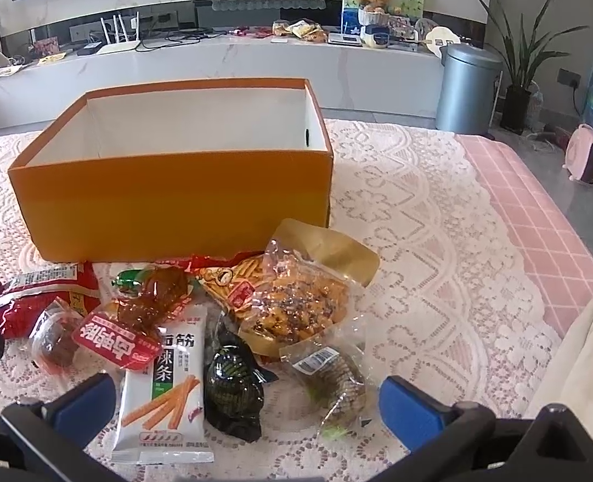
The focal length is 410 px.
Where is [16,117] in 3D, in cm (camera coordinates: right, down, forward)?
(-141.6, -68.4, 170.7)

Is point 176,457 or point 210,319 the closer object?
point 176,457

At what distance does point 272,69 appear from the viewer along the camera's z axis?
1.68 m

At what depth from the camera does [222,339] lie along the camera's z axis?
0.28m

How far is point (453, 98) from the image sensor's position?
1.57 metres

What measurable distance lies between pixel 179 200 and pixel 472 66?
151.7 centimetres

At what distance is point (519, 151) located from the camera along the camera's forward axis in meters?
1.64

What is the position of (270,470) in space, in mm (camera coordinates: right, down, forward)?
(-14, 146, 235)

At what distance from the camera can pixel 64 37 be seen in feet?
5.63

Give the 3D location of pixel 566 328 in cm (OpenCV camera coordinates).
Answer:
(27.4, 7.8, 34.2)

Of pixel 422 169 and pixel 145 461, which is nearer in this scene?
pixel 145 461

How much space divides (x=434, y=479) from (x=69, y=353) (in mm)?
291

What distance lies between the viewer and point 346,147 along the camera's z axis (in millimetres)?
592

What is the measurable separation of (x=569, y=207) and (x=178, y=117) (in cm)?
146.7

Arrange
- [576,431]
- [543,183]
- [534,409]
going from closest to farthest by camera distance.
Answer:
[576,431] → [534,409] → [543,183]

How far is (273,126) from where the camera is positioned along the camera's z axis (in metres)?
0.52

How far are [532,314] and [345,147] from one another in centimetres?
35.2

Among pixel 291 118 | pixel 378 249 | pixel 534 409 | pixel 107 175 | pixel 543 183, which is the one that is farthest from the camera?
pixel 543 183

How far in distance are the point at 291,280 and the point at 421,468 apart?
0.23 m

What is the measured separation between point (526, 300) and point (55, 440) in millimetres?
414

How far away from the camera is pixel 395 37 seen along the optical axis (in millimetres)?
1675

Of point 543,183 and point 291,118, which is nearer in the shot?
point 291,118

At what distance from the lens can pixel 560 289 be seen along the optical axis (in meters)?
0.38
